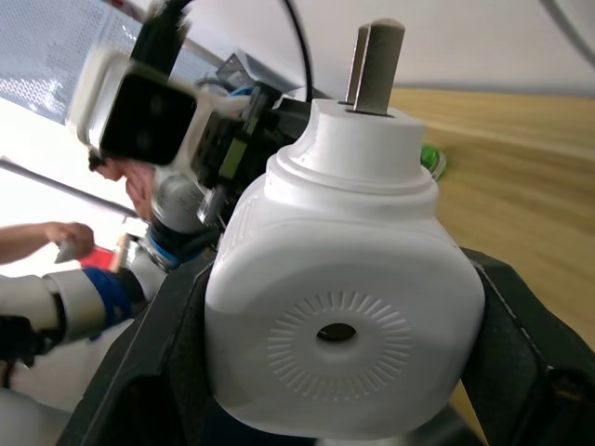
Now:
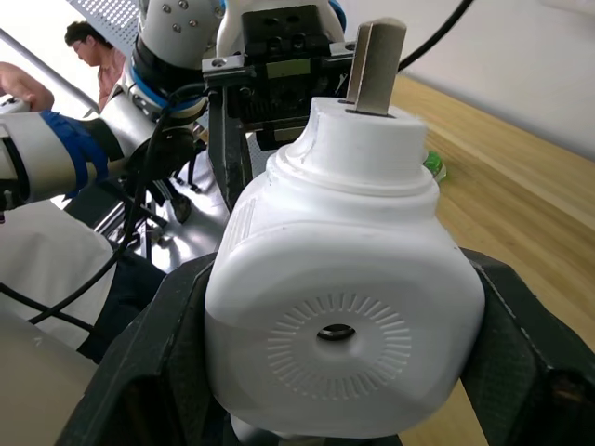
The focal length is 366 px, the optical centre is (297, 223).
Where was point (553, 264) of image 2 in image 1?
[582, 213]
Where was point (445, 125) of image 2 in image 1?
[433, 117]
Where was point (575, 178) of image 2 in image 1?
[575, 121]
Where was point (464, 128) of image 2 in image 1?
[451, 113]
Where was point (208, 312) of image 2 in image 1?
on the gripper
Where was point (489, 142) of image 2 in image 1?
[479, 117]
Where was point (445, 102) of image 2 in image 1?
[427, 95]
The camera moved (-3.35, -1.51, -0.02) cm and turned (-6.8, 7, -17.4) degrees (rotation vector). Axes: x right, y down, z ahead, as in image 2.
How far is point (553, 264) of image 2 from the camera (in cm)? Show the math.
Match in image 1: (582, 213)
Lens distortion: too large to triangulate
Depth ~ 30.7 cm
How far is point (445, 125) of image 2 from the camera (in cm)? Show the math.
Match in image 1: (433, 117)
Lens distortion: small
With the camera's turn undone = (433, 117) rotated by (6.8, -7, 17.4) degrees = (420, 114)
Disparity in x = 420 - 445 = -25 px
Pixels from centre = 420 - 297 = 123 px
Depth = (focal length * move right - pixels from centre * move ahead) / disparity = (366 * (-3.35) - 123 * (-0.02)) / (-25) = (-1226.1 - (-2.46)) / (-25) = -1223.64 / (-25) = 48.9 cm
